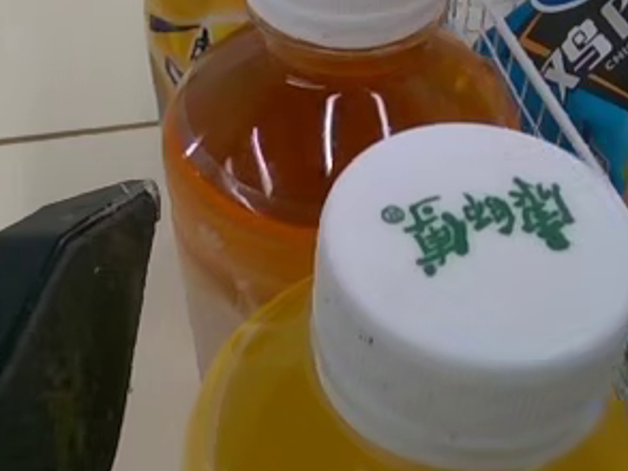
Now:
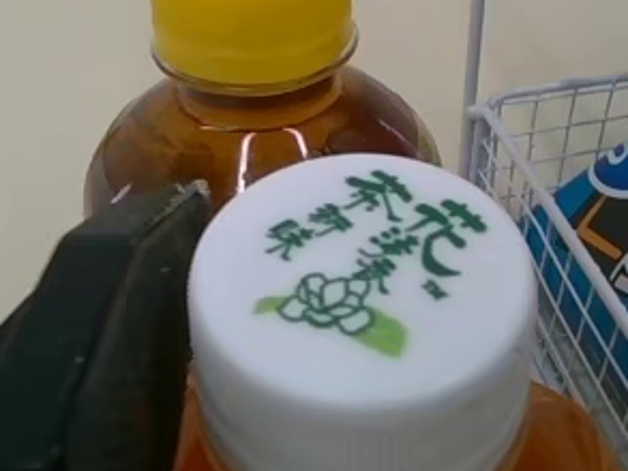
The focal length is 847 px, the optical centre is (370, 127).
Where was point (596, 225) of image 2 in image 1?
[533, 34]
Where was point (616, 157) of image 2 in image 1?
out of view
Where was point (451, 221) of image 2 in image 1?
out of view
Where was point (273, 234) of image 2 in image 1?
out of view
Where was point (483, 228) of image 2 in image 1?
out of view
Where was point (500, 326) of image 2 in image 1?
out of view
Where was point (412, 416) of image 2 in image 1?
out of view
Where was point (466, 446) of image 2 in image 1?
out of view
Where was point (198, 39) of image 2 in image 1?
out of view
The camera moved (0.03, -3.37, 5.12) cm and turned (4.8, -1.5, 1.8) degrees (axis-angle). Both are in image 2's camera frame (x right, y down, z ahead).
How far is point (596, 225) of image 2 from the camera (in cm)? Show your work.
In image 1: (533, 34)
Lens distortion: small
Without the rotation = (533, 34) rotated by (-4.8, 1.5, -1.8) degrees = (553, 100)
Parallax in y = 100 - 225 = -125 px
Pixels from centre = 100 - 127 = -27 px
Depth = (focal length * move down - pixels from centre * move ahead) / parallax = (847 * (-3.37) - (-27) * 5.12) / (-125) = (-2854.39 - (-138.24)) / (-125) = -2716.15 / (-125) = 21.7 cm
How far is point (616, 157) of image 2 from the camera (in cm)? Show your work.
In image 1: out of view, so can't triangulate
Depth by eye ~ 22.2 cm
